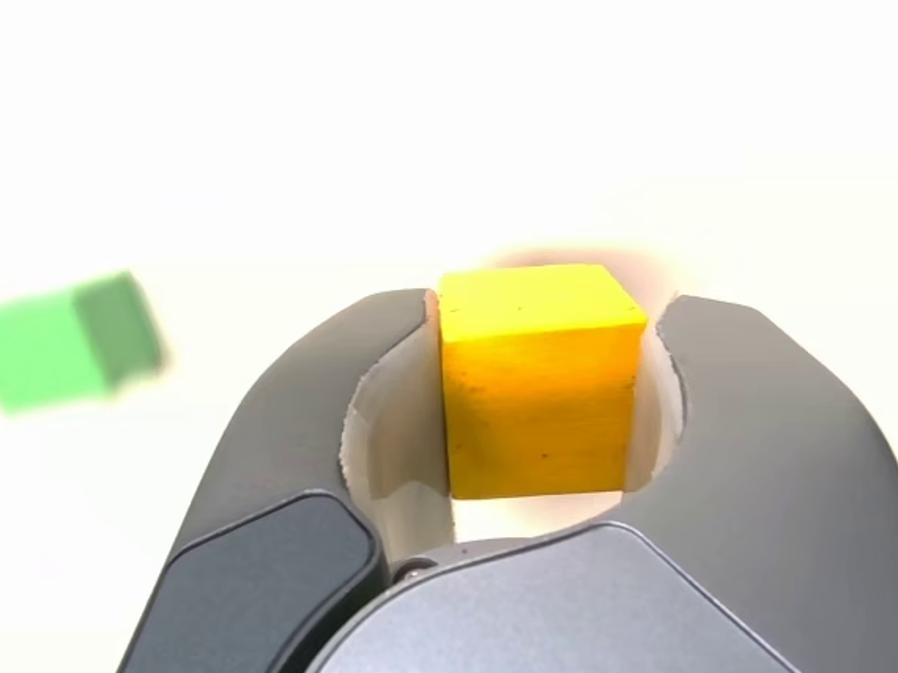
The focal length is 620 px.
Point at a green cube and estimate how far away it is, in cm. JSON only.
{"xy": [70, 344], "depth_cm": 19.3}
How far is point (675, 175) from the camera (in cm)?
21.0
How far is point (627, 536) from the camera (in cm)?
6.1
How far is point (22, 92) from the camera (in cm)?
20.2
